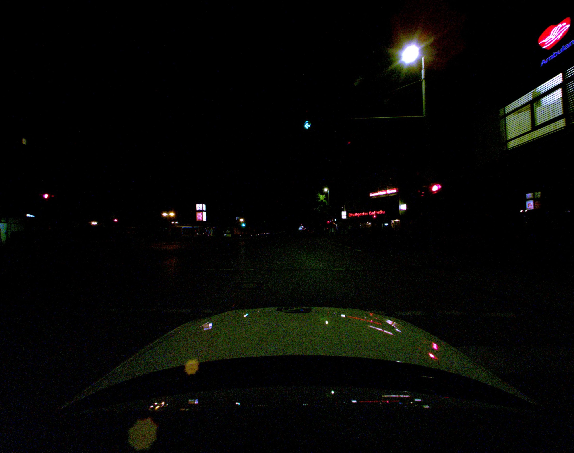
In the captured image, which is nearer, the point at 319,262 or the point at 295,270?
the point at 295,270

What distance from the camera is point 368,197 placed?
121 ft

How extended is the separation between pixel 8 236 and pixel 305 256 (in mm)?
36163

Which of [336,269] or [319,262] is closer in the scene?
[336,269]

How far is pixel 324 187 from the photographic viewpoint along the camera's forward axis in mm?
38885

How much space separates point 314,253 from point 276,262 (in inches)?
156

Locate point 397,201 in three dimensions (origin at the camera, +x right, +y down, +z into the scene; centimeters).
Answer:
(1628, -363, 3284)

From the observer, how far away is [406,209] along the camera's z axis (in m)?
33.6

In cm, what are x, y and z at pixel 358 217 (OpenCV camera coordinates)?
(1195, -133, 3819)

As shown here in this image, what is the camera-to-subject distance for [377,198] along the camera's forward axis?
35.4 metres

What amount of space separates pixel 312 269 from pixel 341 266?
136 centimetres

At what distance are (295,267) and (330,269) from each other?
4.41 feet

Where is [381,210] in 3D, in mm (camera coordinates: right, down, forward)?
(14603, -2407, 34777)

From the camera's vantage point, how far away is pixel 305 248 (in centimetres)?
1630

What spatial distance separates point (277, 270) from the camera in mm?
7825

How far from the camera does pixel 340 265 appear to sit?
8.93 m

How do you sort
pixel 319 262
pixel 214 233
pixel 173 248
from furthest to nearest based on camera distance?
1. pixel 214 233
2. pixel 173 248
3. pixel 319 262

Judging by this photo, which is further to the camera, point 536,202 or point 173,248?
point 173,248

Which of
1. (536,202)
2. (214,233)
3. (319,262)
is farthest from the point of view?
(214,233)

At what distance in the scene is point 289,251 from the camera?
1431cm

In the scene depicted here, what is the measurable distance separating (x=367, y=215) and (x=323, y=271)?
31.8 metres

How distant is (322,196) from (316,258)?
29.4 metres

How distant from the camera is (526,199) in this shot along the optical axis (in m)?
13.2
